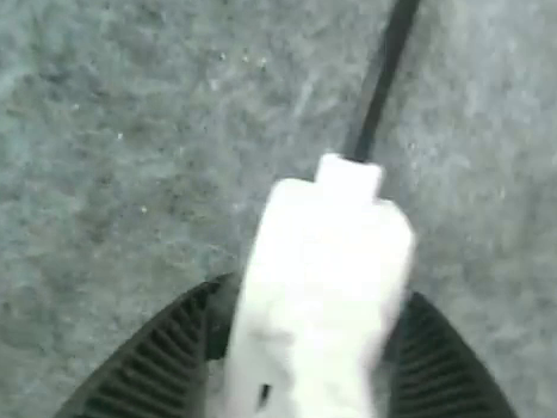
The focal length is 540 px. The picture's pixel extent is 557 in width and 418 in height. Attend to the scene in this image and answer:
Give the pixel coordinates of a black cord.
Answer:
(394,38)

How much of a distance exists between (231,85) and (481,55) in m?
0.06

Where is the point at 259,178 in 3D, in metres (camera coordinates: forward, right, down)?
(0.130, -0.005, -0.007)

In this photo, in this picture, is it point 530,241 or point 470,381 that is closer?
point 470,381

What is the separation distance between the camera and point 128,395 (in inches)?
3.55

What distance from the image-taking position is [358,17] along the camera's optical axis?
0.12 meters

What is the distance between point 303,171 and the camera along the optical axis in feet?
0.42

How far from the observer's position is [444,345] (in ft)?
0.34

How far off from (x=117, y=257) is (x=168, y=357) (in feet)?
0.15

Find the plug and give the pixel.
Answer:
(322, 254)

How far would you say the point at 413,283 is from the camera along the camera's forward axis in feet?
0.43

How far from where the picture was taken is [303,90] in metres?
0.12

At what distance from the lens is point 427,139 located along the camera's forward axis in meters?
0.12

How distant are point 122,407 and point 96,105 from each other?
7.4 cm

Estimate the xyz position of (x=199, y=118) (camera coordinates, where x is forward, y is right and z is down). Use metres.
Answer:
(0.129, -0.019, -0.021)

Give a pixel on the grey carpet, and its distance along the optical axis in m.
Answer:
[67,62], 0.131 m

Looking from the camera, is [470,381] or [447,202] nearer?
[470,381]

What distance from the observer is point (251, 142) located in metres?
0.13

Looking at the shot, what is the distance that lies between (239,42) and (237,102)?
1.4 centimetres
